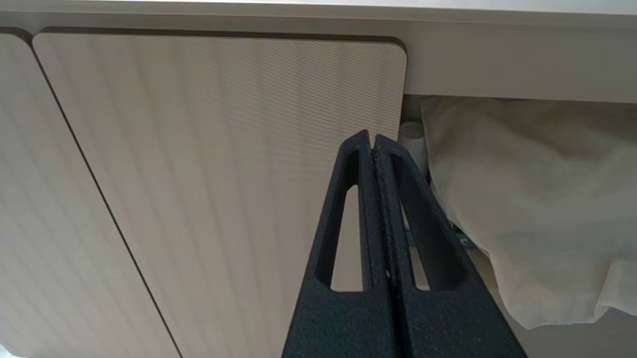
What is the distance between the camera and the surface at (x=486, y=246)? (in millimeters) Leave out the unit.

762

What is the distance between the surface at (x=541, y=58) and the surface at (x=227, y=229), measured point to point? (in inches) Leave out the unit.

18.7

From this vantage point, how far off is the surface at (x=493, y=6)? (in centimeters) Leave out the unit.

45.4

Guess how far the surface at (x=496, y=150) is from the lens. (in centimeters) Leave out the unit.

76.2

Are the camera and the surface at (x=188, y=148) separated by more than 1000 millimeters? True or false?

false

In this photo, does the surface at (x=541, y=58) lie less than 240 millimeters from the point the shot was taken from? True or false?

false

